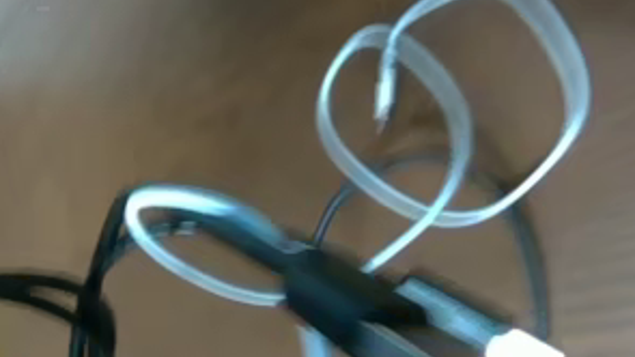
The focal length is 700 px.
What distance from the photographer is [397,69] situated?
320 millimetres

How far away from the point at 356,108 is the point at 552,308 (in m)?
0.13

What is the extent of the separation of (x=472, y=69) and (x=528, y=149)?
0.129 feet

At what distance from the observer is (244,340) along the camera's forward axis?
0.45 meters

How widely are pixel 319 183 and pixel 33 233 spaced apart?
449 millimetres

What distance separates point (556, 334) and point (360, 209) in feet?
0.36

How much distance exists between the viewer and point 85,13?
525 millimetres

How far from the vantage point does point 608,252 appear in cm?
26.3

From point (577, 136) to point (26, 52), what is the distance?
20.21 inches

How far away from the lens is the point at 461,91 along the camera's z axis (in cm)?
29.7

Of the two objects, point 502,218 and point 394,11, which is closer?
point 502,218

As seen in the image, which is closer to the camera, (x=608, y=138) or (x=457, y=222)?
(x=608, y=138)

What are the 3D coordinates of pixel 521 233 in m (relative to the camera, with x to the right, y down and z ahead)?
(0.082, 0.023, 0.287)

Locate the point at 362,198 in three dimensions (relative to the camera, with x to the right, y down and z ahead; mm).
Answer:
(22, 11, 349)

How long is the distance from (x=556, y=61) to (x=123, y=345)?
46.1cm

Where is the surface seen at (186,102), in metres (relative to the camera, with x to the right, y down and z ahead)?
(-0.084, -0.048, 0.447)

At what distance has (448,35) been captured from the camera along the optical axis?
0.973 ft

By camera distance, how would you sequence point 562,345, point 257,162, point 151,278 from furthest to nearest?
point 151,278 → point 257,162 → point 562,345

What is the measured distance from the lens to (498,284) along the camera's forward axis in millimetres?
300

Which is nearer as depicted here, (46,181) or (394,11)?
(394,11)

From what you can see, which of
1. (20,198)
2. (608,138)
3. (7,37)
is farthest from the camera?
(20,198)

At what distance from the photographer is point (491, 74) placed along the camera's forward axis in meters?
0.28

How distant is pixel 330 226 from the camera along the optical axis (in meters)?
0.37
